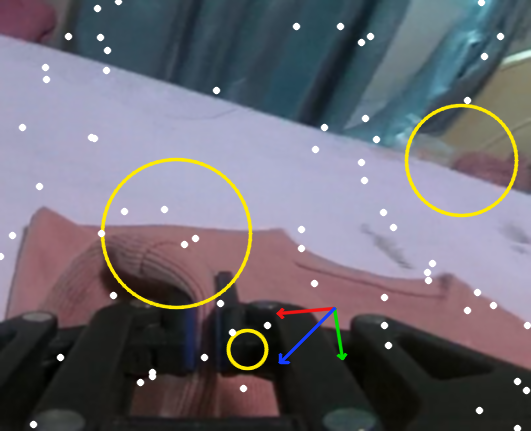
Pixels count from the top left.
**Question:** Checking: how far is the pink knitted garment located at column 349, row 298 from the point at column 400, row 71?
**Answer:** 1.20m

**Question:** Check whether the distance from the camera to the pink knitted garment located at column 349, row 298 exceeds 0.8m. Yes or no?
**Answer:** No

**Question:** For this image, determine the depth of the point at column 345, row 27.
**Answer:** 1.22m

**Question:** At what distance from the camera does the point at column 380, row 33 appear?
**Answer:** 1.21m

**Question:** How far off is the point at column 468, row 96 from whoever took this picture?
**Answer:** 1.34m

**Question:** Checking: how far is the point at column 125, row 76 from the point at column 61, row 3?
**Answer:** 0.94m

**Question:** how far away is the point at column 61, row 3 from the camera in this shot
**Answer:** 1.21m

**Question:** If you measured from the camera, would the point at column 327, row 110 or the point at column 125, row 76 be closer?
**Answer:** The point at column 125, row 76

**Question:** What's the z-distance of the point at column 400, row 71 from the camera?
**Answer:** 1.40m

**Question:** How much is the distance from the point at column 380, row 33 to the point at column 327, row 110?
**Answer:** 0.27m

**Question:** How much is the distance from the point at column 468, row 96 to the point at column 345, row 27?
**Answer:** 0.44m

